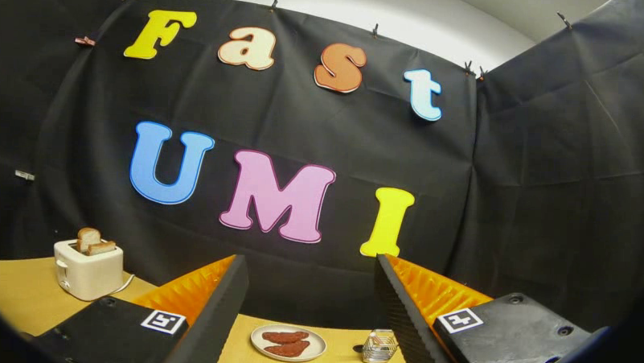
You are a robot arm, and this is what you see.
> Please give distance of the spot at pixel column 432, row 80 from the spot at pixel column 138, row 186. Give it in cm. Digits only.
130.4
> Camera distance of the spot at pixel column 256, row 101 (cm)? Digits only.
88.2
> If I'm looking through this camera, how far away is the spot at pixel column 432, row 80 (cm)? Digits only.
102.7
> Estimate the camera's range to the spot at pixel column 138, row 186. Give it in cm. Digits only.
78.3
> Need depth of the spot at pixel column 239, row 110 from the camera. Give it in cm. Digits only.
86.9
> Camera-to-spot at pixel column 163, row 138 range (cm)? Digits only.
81.4
